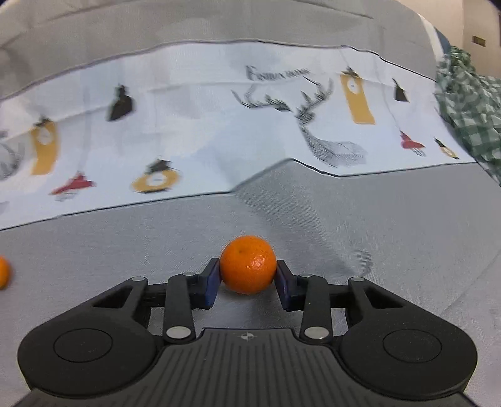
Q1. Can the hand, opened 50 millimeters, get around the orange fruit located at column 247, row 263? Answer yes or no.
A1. Yes.

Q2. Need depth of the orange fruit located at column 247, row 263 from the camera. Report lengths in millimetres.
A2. 124 millimeters.

